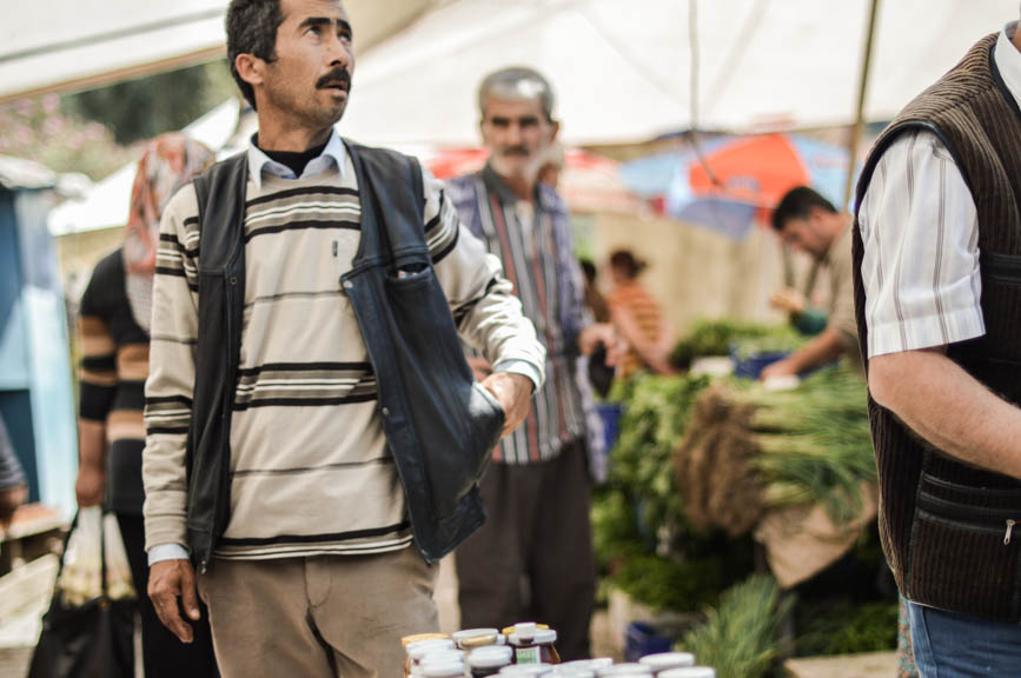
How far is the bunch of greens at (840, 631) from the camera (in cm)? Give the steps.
Opposite edges: (795, 631), (897, 625)
Real size ~ 38.5 cm
Size in the image = sqrt((897 - 795)**2 + (631 - 625)**2) = 102 px
Focal length ~ 1050 px
Depth = focal length * real size / size in the image = 1050 * 38.5 / 102 = 396.3 cm
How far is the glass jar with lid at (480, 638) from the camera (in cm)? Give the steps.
Opposite edges: (455, 642), (501, 634)
Real size ~ 7.4 cm
Size in the image = sqrt((501 - 455)**2 + (642 - 634)**2) = 47 px
Depth = focal length * real size / size in the image = 1050 * 7.4 / 47 = 165.3 cm
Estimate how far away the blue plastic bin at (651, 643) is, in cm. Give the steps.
Opposite edges: (625, 641), (673, 641)
Real size ~ 20.5 cm
Size in the image = 673 - 625 = 48 px
Depth = focal length * real size / size in the image = 1050 * 20.5 / 48 = 448.4 cm
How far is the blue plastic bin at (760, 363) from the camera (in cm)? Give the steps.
Opposite edges: (733, 364), (789, 353)
Real size ~ 27.9 cm
Size in the image = sqrt((789 - 733)**2 + (364 - 353)**2) = 57 px
Depth = focal length * real size / size in the image = 1050 * 27.9 / 57 = 513.9 cm
